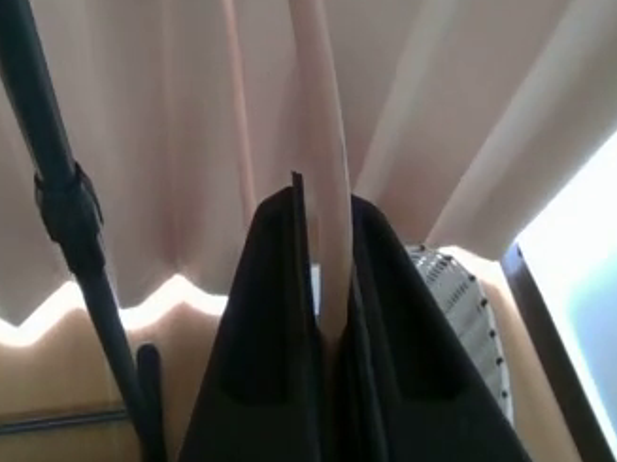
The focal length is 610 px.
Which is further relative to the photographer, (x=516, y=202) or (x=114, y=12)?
(x=516, y=202)

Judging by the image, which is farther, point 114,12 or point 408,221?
point 408,221

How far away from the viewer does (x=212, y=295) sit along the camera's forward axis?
1.113 meters

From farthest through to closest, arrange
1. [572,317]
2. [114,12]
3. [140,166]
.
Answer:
[572,317] > [140,166] > [114,12]

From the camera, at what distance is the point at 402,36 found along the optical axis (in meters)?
0.723

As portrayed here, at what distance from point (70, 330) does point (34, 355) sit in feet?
0.232

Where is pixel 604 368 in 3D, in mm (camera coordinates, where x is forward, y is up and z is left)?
(1030, -225, -480)

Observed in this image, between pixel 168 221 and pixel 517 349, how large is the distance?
0.678 m

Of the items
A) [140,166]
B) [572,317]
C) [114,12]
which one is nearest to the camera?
[114,12]

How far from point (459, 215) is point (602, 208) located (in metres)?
0.236

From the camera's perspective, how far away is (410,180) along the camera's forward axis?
1020 mm

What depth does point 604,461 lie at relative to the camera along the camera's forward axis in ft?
3.388

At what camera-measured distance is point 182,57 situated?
64.7 centimetres

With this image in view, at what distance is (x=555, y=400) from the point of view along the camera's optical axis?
111.9 cm

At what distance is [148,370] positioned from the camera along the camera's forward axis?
1033 millimetres

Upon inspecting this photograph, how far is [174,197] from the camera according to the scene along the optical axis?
2.953 feet

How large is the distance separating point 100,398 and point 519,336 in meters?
0.762

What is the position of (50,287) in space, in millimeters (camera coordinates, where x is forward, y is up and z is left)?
(1011, -96, 438)

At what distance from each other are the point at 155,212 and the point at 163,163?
117 mm

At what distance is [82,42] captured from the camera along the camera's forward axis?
581mm

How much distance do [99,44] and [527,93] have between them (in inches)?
22.59

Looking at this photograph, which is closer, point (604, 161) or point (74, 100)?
point (74, 100)

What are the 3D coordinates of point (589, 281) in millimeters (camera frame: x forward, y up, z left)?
(1045, -85, -461)
